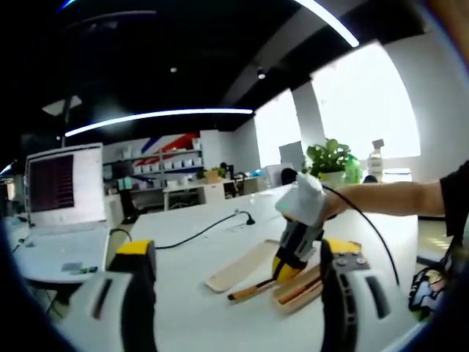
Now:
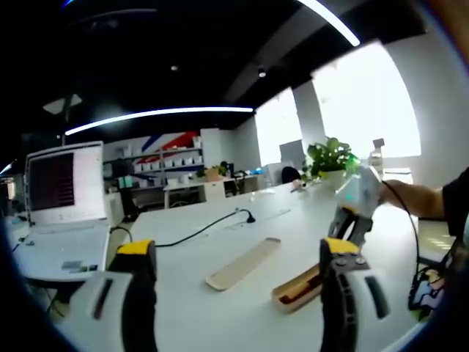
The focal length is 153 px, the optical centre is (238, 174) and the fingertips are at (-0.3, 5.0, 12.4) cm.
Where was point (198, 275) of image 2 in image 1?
[197, 276]
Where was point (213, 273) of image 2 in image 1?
[213, 274]
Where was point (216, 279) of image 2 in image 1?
[215, 281]
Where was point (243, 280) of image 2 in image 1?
[242, 282]
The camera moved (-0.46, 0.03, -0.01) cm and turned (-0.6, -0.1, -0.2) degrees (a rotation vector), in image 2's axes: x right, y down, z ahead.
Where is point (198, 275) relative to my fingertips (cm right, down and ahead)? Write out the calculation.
Same point in image 1: (197, 276)
Lens distortion: too large to triangulate
Depth ≈ 28.5 cm
Right of the camera ≈ -9.1 cm
Down from the camera ≈ 22.9 cm
From the fingertips = (right, down, depth) - fingertips = (-9.1, 22.9, 28.5) - (-0.3, 5.0, 12.4) = (-8.8, 17.9, 16.1) cm
Between the fingers? no
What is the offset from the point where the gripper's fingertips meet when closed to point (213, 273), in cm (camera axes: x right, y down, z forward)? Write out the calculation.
Same point in image 1: (213, 274)
Lens distortion: too large to triangulate
Depth ≈ 29.3 cm
Right of the camera ≈ -5.6 cm
Down from the camera ≈ 22.4 cm
From the fingertips = (right, down, depth) - fingertips = (-5.6, 22.4, 29.3) - (-0.3, 5.0, 12.4) = (-5.3, 17.4, 16.9) cm
Between the fingers? no
